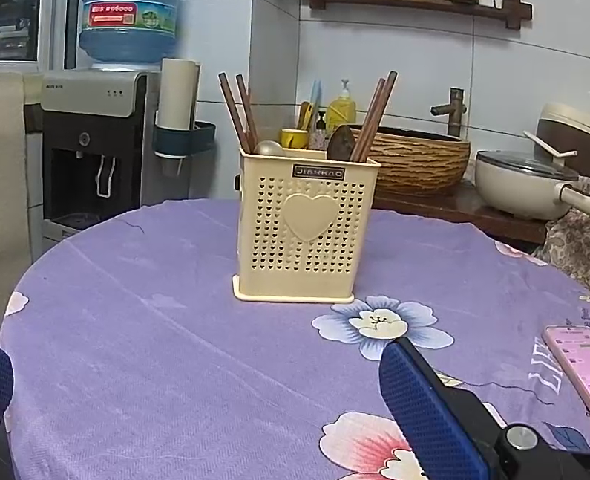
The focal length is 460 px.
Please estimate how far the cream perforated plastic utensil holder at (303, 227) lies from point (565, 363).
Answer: 31.0 centimeters
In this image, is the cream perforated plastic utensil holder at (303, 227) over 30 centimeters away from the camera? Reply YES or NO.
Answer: YES
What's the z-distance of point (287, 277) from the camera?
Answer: 48.0 centimeters
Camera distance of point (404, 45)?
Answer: 135.4 centimeters
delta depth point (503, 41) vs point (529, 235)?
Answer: 28.6 centimeters
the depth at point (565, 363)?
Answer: 38.7 centimeters
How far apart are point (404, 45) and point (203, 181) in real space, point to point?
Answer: 78.2 centimeters
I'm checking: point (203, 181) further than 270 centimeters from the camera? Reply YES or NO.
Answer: NO
